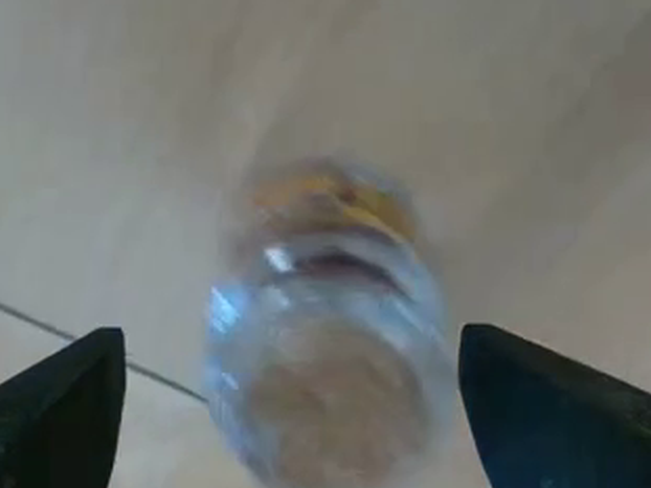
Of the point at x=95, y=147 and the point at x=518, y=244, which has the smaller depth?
the point at x=95, y=147

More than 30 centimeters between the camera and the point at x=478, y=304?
no

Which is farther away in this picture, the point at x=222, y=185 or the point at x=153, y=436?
the point at x=153, y=436

